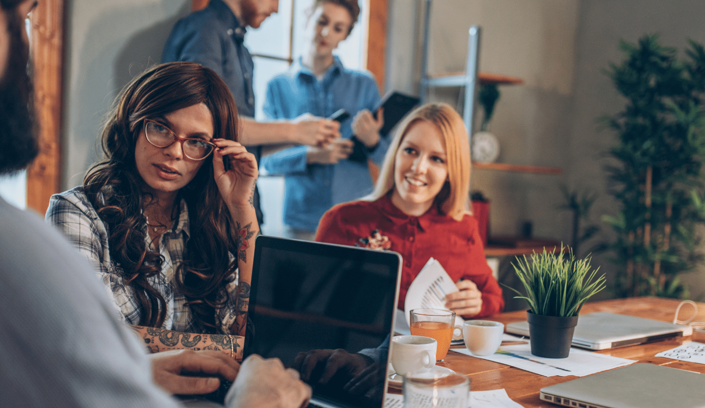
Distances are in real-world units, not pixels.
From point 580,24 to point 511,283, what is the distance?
2.14 meters

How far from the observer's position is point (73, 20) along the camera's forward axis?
2.34m

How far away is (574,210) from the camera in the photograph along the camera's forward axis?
14.3 ft

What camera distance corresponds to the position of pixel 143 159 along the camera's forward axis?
1.30 meters

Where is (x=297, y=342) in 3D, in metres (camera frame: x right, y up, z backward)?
(-0.08, -0.21, -0.93)

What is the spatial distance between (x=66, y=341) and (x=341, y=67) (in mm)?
2465

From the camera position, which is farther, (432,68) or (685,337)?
(432,68)

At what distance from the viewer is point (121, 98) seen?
1348 millimetres

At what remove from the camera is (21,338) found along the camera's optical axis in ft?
1.47

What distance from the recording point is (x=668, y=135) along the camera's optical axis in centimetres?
379

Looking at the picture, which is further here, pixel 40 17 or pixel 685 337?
pixel 40 17

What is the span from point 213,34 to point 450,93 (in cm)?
200

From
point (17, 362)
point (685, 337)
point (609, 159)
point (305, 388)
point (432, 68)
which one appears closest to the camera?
point (17, 362)

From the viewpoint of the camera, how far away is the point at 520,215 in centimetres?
437

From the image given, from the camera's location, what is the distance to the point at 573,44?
15.3 feet

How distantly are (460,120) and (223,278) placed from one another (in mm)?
1020

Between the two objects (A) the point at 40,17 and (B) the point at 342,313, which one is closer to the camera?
(B) the point at 342,313

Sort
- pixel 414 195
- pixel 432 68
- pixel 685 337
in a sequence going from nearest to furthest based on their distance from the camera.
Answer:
pixel 685 337 → pixel 414 195 → pixel 432 68

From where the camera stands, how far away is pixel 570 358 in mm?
1253

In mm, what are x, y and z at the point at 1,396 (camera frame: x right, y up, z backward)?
(-262, -144, -453)

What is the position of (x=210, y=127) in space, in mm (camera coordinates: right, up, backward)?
(-314, 169, -1358)

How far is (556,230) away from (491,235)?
2.61 feet

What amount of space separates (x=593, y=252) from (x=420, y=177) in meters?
2.99
